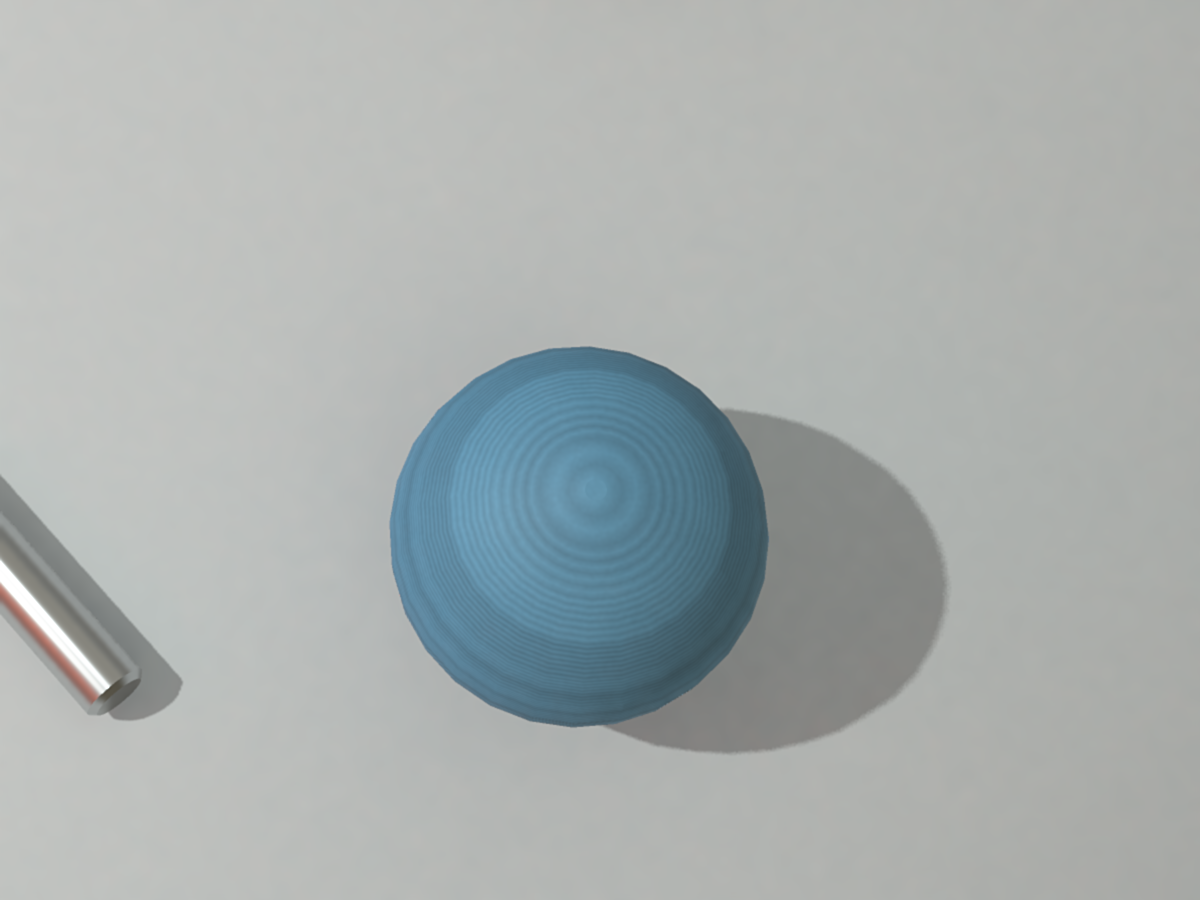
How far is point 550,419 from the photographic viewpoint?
21.6 centimetres

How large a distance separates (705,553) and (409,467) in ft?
0.148

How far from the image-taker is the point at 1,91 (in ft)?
0.917

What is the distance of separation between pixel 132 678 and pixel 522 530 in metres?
0.076

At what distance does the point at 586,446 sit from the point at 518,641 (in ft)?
0.092

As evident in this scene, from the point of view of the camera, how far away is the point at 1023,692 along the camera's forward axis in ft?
0.877

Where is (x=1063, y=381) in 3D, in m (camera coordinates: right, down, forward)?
(0.083, -0.012, 0.283)

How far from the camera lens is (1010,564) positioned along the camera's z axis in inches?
10.76

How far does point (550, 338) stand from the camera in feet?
0.908

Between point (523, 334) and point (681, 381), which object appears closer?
point (681, 381)

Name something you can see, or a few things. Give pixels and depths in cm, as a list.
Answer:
- ball [579,536]: 21.0 cm

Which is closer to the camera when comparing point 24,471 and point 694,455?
point 694,455

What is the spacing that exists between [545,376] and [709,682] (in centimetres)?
6.8

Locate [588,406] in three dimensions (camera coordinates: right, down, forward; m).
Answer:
(-0.002, -0.006, 0.217)

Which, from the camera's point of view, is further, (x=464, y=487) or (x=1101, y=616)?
(x=1101, y=616)

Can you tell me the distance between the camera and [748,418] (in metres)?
0.276

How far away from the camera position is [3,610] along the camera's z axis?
0.248 metres

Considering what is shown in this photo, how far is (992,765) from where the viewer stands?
0.865 feet
